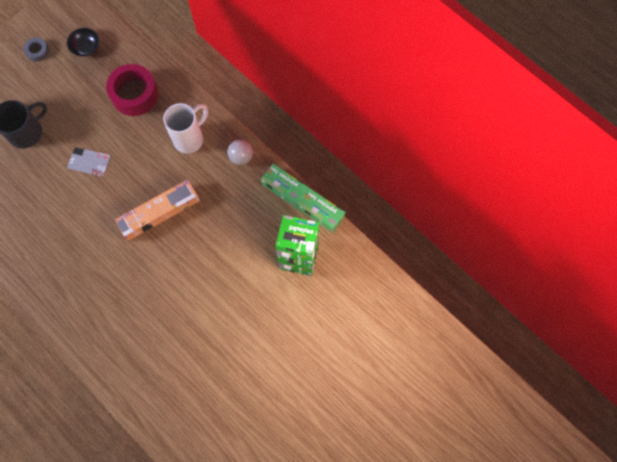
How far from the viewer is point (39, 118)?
1625 mm

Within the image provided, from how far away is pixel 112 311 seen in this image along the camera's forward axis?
4.971 feet

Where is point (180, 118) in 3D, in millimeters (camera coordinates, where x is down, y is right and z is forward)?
(-253, -288, 1593)

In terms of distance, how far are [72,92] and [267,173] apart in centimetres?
51.7

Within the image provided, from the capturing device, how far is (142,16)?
96.77 inches

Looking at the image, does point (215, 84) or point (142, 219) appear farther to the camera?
point (215, 84)

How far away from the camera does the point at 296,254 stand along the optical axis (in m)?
1.38

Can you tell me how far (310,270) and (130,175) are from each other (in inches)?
18.72

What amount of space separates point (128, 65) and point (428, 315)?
886 millimetres

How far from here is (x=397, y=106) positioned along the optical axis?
169.0cm

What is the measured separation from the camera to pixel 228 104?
2.36 metres

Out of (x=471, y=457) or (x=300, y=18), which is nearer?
(x=471, y=457)

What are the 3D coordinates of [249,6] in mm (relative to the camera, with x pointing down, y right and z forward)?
(-612, -161, 1919)

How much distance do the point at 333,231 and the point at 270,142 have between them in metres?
0.84

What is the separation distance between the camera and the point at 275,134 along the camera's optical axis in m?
2.33

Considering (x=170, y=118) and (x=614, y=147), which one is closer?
(x=614, y=147)

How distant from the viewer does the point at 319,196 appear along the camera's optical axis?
1.55 metres
